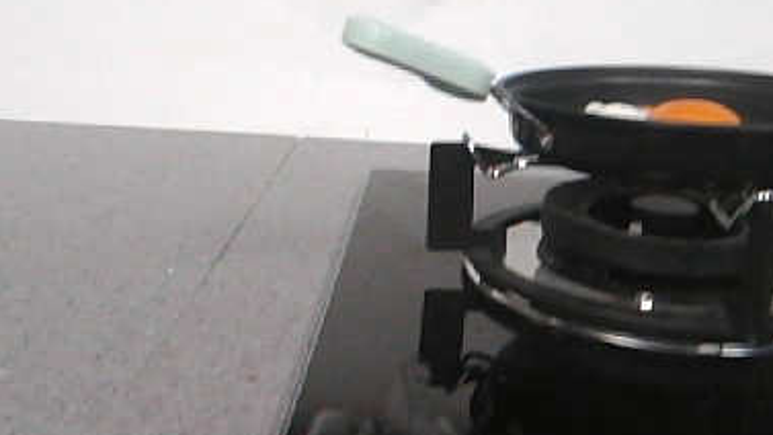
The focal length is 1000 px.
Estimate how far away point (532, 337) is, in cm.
40.3
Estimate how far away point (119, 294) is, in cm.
44.1
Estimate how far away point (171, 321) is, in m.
0.417
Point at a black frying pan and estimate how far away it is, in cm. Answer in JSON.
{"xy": [753, 152], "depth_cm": 35.7}
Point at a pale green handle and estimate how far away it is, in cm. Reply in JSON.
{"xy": [458, 74], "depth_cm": 39.6}
